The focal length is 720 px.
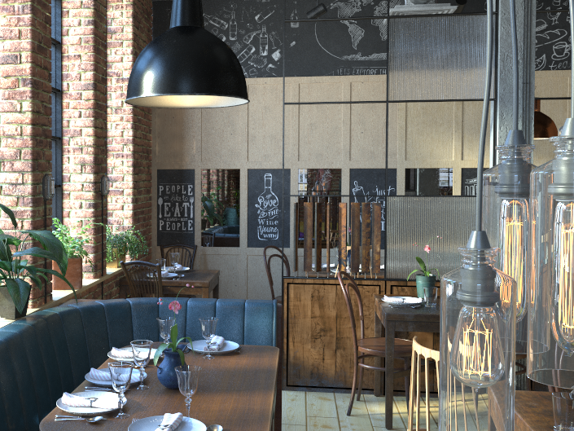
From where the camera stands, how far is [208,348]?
11.5ft

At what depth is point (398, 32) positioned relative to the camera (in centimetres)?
521

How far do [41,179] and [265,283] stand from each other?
346 centimetres

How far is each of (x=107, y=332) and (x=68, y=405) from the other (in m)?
1.37

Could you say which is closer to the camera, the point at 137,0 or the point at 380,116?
the point at 137,0

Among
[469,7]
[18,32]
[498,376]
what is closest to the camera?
[498,376]

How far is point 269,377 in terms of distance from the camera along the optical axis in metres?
3.21

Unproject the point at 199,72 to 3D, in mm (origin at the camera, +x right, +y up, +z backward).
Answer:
(-338, 556, -2760)

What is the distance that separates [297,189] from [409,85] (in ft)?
6.69

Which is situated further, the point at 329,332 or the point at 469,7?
the point at 469,7

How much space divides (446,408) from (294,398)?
445 cm

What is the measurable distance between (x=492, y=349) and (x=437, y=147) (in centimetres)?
632

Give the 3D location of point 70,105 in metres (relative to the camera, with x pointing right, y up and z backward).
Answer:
(-1.56, 0.79, -5.00)

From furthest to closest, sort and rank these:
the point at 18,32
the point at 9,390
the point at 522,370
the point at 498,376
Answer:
the point at 522,370
the point at 18,32
the point at 9,390
the point at 498,376

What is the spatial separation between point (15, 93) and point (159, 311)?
4.94ft

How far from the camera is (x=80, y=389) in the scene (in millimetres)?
2916

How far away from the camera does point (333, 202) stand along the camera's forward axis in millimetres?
7009

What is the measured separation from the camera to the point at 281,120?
22.9 feet

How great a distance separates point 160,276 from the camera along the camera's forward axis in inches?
212

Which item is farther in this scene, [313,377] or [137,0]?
[137,0]

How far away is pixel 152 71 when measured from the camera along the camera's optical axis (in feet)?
9.10

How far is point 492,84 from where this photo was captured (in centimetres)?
522

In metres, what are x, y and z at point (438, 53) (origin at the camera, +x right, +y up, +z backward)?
(1.04, 1.13, -5.22)
